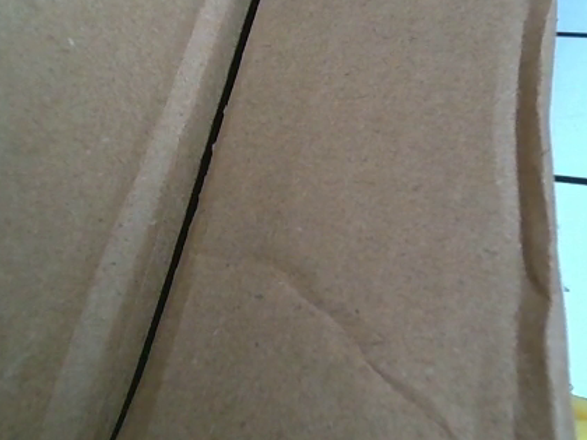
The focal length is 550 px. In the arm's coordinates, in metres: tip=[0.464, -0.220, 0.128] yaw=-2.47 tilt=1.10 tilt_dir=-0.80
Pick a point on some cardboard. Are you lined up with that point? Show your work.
Cardboard: at (362, 226)
Spot straight below the gripper: (339, 415)
Error right in the image ≈ 0.010 m
Error up in the image ≈ 0.010 m
Image right, in the arm's axes = (cos(yaw), sin(yaw)) = (cos(-2.47), sin(-2.47)) = (-0.783, -0.622)
Image up, in the arm's axes = (-sin(yaw), cos(yaw)) = (0.622, -0.783)
Move = error right × image right + error up × image up = 0.010 × (-0.783, -0.622) + 0.010 × (0.622, -0.783) = (-0.002, -0.014) m
Goal = tip + move = (0.464, -0.220) + (-0.002, -0.014) = (0.462, -0.234) m
Distance to move = √((-0.002)² + (-0.014)²) = 0.014 m
Lined up (within 0.02 m)? 0.014 < 0.02, so yes
